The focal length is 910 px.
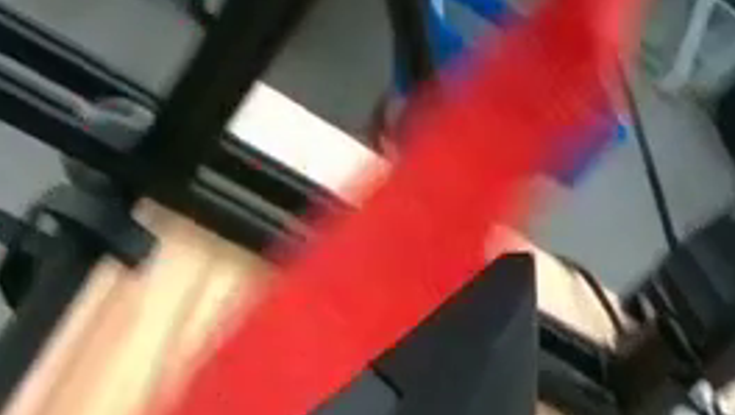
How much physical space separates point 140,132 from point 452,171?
1.421ft

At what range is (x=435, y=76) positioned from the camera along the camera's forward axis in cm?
50.4

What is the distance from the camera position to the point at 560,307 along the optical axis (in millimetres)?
706

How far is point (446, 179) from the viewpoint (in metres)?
0.133

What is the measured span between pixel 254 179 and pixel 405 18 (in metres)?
0.167

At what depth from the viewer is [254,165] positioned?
604 mm

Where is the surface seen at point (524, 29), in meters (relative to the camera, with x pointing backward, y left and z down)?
(-0.126, -0.023, -0.026)

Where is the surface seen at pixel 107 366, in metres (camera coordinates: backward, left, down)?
(-0.463, 0.116, 0.073)

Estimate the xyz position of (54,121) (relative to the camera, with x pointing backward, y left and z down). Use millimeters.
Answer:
(-541, 166, -49)

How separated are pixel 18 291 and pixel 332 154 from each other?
0.815 feet

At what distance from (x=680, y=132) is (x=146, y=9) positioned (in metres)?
2.775

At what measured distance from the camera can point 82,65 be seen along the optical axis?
1.902 ft

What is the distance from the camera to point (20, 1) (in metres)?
2.090

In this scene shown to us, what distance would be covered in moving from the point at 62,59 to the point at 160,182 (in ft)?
0.322

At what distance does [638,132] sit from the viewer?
151.66 inches

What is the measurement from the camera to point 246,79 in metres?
0.514

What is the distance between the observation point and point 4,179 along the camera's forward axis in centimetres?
175.4

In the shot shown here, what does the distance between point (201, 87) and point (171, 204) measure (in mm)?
80
